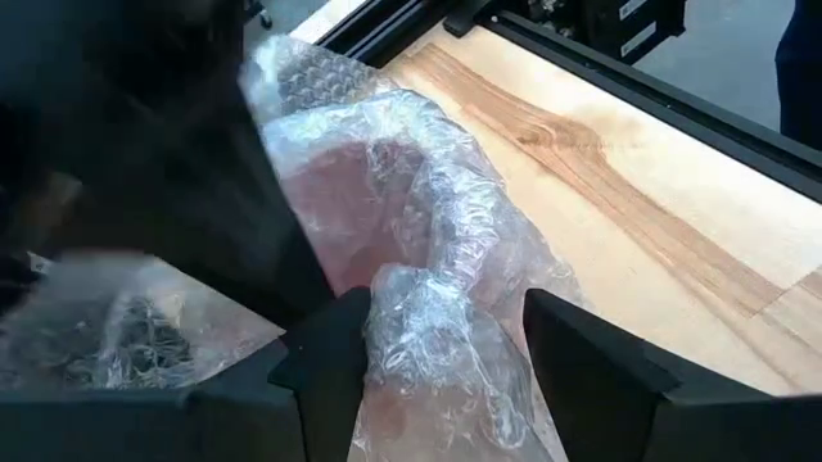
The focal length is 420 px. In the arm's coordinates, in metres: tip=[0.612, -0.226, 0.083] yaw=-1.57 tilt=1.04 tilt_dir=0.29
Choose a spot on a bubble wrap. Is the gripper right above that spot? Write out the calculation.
Bubble wrap: pixel (452, 293)
Spot straight below the gripper: (452, 306)
Offset right in the image: about 0.003 m
Offset up in the image: about -0.001 m
Image right, in the arm's axes = (cos(yaw), sin(yaw)) = (cos(-1.57), sin(-1.57)) = (0.001, -1.000)
Image up, in the arm's axes = (-sin(yaw), cos(yaw)) = (1.000, 0.001)
Move = offset right * image right + offset up * image up = 0.003 * (0.001, -1.000) + (-0.001) * (1.000, 0.001) = (-0.001, -0.003) m
New position = tip + move = (0.612, -0.226) + (-0.001, -0.003) = (0.611, -0.229) m
Length of the move = sqrt((-0.001)^2 + (-0.003)^2) = 0.003 m
Lined up (within 0.02 m)? 0.003 < 0.02, so yes
